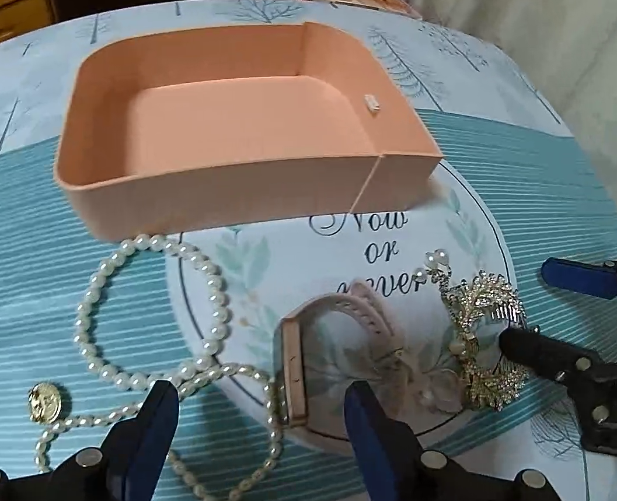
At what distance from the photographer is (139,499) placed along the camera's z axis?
0.203 feet

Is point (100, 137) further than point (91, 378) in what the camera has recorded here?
Yes

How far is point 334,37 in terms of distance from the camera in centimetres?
21.5

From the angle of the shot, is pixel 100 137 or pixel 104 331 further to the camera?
pixel 100 137

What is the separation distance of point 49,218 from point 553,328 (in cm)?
31.4

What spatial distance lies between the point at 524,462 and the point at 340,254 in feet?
0.525

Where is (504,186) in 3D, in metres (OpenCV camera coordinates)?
(0.151, -0.053, 0.245)

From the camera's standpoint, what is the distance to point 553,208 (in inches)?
9.98

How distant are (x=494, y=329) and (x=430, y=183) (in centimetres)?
9.9

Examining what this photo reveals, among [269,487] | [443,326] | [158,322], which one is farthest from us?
[443,326]

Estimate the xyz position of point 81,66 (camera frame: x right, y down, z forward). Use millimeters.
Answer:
(-123, -113, 157)

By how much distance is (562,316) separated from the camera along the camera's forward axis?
202 millimetres

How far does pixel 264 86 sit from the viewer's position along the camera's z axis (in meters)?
0.233

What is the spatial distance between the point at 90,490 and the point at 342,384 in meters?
0.116

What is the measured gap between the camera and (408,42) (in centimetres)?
32.9

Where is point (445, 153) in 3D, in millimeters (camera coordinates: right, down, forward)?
(101, -72, 244)

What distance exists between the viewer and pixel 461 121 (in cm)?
27.3

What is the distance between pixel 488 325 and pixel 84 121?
0.815 feet

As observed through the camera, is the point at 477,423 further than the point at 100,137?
No

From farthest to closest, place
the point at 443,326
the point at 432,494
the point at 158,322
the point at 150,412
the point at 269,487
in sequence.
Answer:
the point at 443,326 > the point at 158,322 > the point at 269,487 > the point at 150,412 > the point at 432,494

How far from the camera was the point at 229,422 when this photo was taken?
5.23 inches

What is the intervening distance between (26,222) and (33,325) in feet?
0.208

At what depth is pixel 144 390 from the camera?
0.131 m
